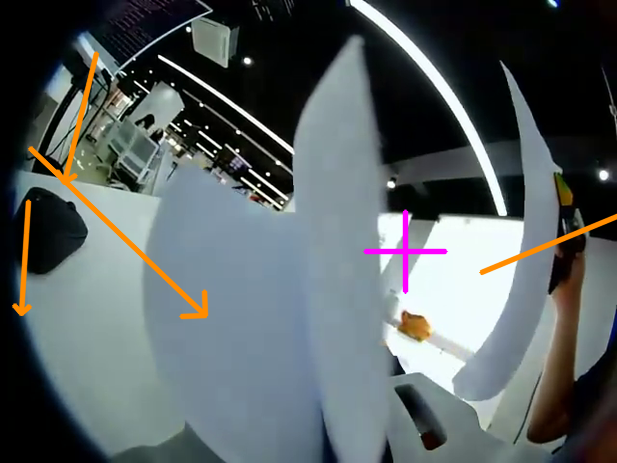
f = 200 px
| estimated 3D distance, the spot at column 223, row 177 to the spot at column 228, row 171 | 0.16 meters |
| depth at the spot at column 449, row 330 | 2.05 meters |
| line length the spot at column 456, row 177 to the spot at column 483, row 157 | 0.96 meters |
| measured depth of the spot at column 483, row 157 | 1.42 meters |
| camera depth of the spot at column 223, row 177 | 2.96 meters |
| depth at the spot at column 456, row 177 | 2.33 meters |
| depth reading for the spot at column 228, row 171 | 2.93 meters |
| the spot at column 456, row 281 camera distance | 2.40 meters |
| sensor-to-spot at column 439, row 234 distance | 3.10 meters |
